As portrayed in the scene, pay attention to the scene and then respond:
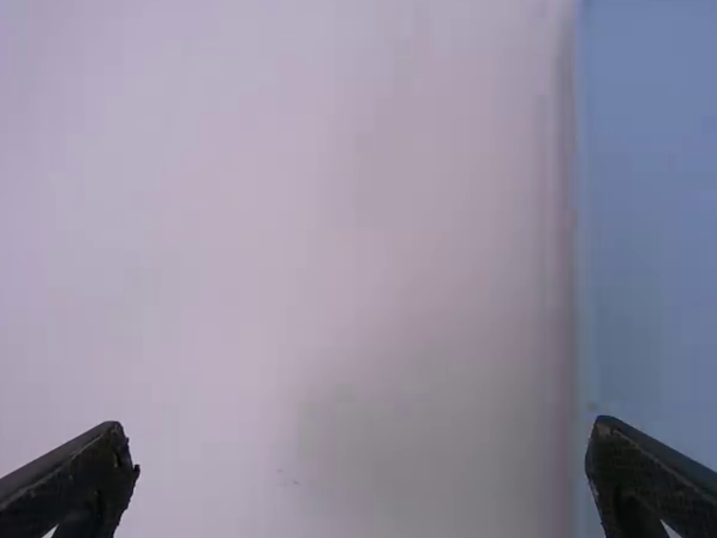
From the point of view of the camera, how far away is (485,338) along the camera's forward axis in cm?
17.8

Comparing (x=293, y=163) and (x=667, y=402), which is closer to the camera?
(x=667, y=402)

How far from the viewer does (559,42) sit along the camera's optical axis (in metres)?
0.196

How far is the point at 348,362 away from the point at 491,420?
57 millimetres

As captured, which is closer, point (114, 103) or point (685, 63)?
point (685, 63)

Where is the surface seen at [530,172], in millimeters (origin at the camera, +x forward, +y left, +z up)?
(187, -68, 38)

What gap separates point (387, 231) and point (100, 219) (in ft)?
0.420

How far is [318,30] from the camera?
0.211 metres

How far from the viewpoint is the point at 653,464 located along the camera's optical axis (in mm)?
73

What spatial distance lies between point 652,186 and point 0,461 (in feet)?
0.936

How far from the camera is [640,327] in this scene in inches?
6.69

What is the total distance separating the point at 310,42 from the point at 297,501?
192mm

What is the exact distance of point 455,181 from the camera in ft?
0.625

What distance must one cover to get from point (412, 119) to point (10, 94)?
0.195 metres

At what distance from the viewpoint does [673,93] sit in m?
0.184

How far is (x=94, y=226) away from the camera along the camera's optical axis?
0.682 feet

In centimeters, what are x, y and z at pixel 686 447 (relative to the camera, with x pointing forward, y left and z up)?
(16.1, -11.3, -6.2)

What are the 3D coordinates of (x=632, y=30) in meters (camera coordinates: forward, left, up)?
(0.191, -0.111, 0.097)

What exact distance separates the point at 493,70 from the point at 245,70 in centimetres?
10.9

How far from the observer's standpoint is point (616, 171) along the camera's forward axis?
0.594 feet

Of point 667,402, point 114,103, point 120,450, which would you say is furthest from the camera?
point 114,103

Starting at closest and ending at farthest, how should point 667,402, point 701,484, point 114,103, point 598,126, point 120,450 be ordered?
point 701,484 < point 120,450 < point 667,402 < point 598,126 < point 114,103

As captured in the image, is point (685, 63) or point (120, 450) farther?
point (685, 63)
